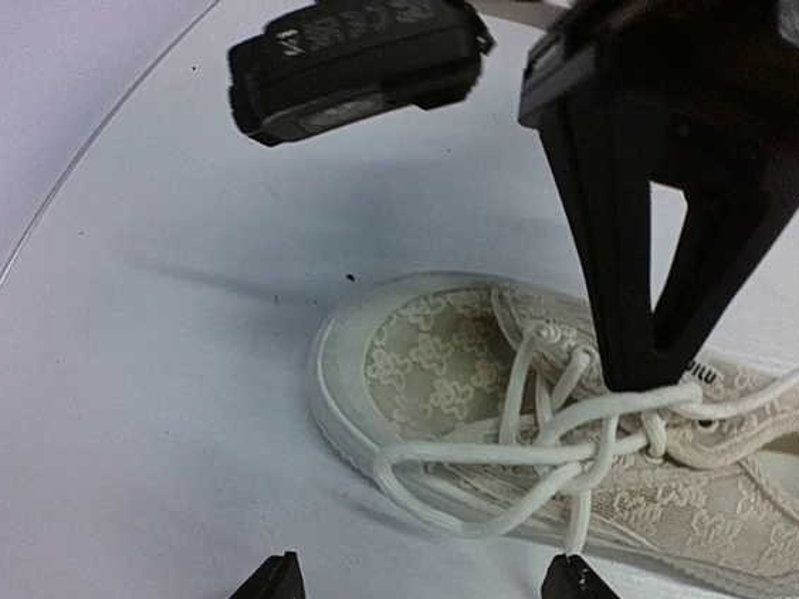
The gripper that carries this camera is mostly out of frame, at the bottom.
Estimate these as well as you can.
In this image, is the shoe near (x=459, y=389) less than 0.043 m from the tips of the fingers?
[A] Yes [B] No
[B] No
